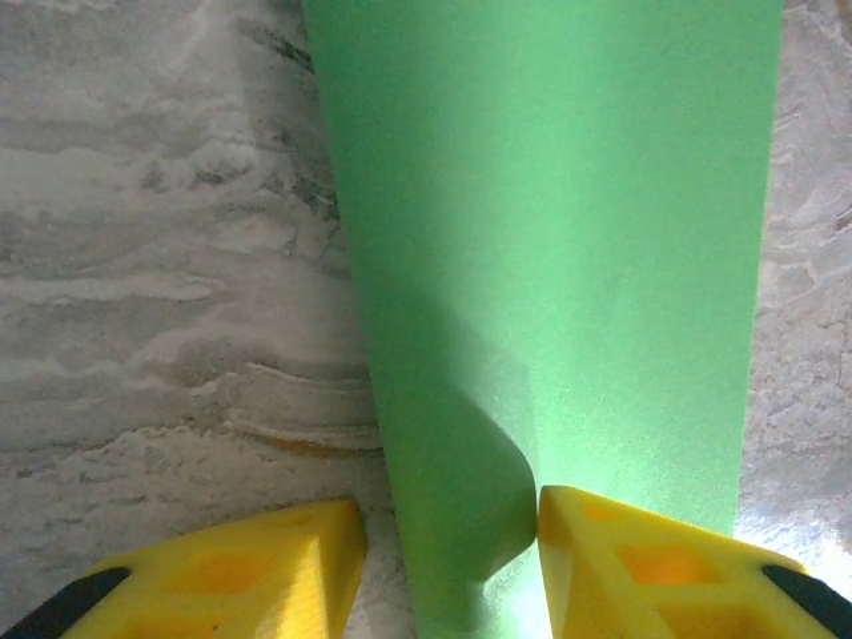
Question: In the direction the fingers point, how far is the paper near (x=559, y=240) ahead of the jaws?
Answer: 1.6 centimetres

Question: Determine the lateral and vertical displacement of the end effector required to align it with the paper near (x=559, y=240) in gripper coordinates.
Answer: right 2.0 centimetres, up 4.6 centimetres

